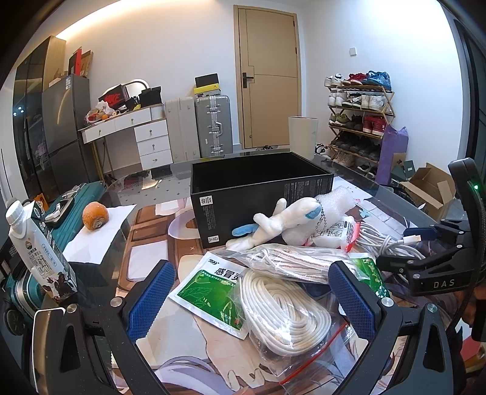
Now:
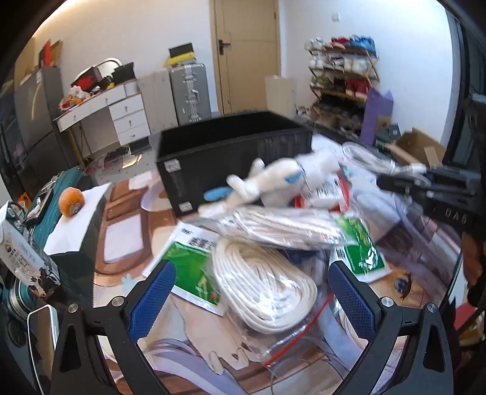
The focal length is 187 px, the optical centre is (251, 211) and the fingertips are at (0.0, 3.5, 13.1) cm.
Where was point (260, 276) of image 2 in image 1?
[281, 305]
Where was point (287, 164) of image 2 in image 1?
[308, 202]
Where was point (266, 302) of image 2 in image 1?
[285, 329]
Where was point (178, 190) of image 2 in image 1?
[208, 223]
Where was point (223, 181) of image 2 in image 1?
[250, 219]
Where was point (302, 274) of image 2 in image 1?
[319, 306]
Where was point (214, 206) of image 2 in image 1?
[240, 241]
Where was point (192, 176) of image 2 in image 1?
[222, 212]
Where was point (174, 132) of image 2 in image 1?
[203, 167]
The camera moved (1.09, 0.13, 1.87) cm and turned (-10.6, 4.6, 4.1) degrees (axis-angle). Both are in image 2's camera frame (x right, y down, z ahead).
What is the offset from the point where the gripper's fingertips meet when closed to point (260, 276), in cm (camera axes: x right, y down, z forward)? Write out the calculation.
Same point in image 1: (281, 305)
Lens distortion: too large to triangulate
Depth ≈ 12.9 cm
Right of the camera ≈ 0.6 cm
Down from the camera ≈ 4.7 cm
From the fingertips = (right, down, depth) - fingertips = (0.6, 4.7, 12.9) - (0.0, 3.5, 13.1) = (0.6, 1.2, -0.2) cm
Between the fingers? maybe
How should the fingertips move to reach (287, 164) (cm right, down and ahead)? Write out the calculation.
Same point in image 1: (308, 202)
Lens distortion: small
Corrected for the turn = (308, 202) rotated by (10.6, -4.6, -4.1) degrees = (291, 164)
Parallax in x = 291 - 287 = 4 px, too small to triangulate
Depth ≈ 17.0 cm
Right of the camera ≈ 3.4 cm
Down from the camera ≈ -4.4 cm
From the fingertips = (right, down, depth) - fingertips = (3.4, -4.4, 17.0) - (0.0, 3.5, 13.1) = (3.4, -7.9, 3.9) cm
Between the fingers? no
